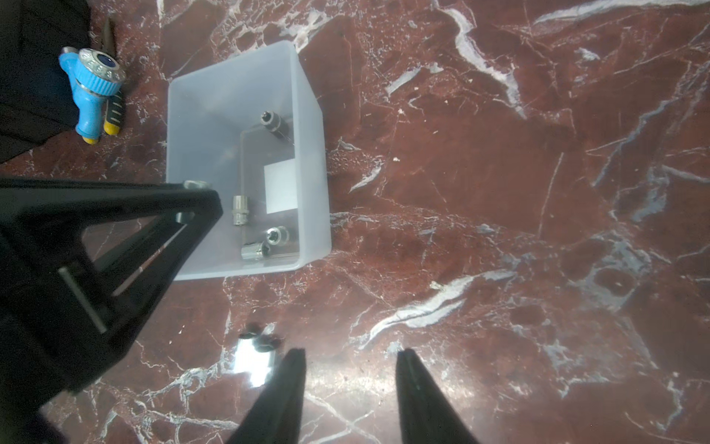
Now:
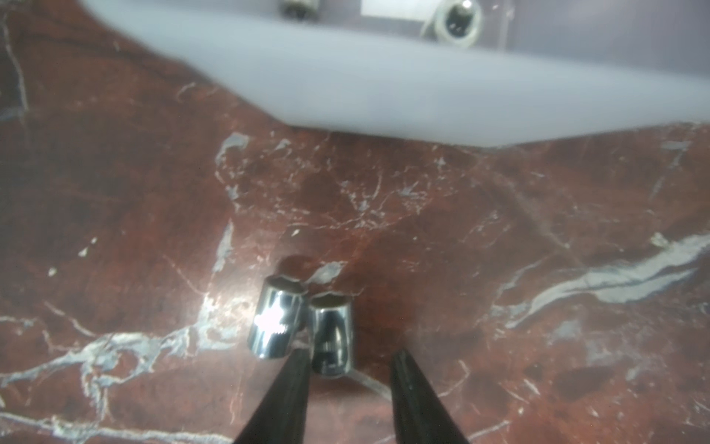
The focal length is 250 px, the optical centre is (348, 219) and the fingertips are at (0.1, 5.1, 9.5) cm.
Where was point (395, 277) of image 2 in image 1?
[299, 327]
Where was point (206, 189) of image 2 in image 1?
[220, 297]
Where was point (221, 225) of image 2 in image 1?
[226, 312]
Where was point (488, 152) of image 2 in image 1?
[330, 257]
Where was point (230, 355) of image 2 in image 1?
[233, 376]
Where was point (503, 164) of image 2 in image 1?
[338, 260]
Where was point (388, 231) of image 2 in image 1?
[292, 303]
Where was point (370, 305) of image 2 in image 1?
[289, 343]
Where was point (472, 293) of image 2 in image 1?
[336, 331]
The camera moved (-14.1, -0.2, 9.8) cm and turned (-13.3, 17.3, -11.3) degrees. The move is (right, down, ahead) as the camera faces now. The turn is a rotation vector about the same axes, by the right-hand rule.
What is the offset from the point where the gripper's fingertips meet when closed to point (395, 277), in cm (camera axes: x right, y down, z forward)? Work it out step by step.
Same point in image 1: (299, 327)
Lens distortion: small
Corrected for the turn = (299, 327) rotated by (13.3, -17.3, 11.3) degrees = (203, 252)
Parallax in x = 203 - 395 = -192 px
Pixels from centre = 203 - 348 = -145 px
Depth = (focal length * move right - pixels from centre * move ahead) / parallax = (250 * (-14.1) - (-145) * 9.8) / (-192) = (-3525 - (-1421)) / (-192) = -2104 / (-192) = 11.0 cm
Right of the camera = (x - centre x) * depth / focal length = (395 - 348) * 11.0 / 250 = 2.1 cm
Down from the camera = (y - centre y) * depth / focal length = (277 - 219) * 11.0 / 250 = 2.6 cm
Offset = (right, down, depth) - fingertips = (2.1, 2.6, 11.0) - (0.1, 5.1, 9.5) = (2.0, -2.5, 1.5) cm
Is that point where the fingertips would close? no
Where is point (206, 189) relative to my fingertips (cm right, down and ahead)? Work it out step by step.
Same point in image 1: (220, 297)
Lens distortion: small
Corrected for the turn = (220, 297) rotated by (13.3, -17.3, 11.3) degrees = (101, 208)
Parallax in x = 101 - 206 = -105 px
Pixels from centre = 101 - 348 = -247 px
Depth = (focal length * move right - pixels from centre * move ahead) / parallax = (250 * (-14.1) - (-247) * 9.8) / (-105) = (-3525 - (-2420.6)) / (-105) = -1104.4 / (-105) = 10.5 cm
Right of the camera = (x - centre x) * depth / focal length = (206 - 348) * 10.5 / 250 = -6.0 cm
Down from the camera = (y - centre y) * depth / focal length = (189 - 219) * 10.5 / 250 = -1.3 cm
Offset = (right, down, depth) - fingertips = (-6.0, -1.3, 10.5) - (0.1, 5.1, 9.5) = (-6.1, -6.4, 1.0) cm
Is that point where the fingertips would close? no
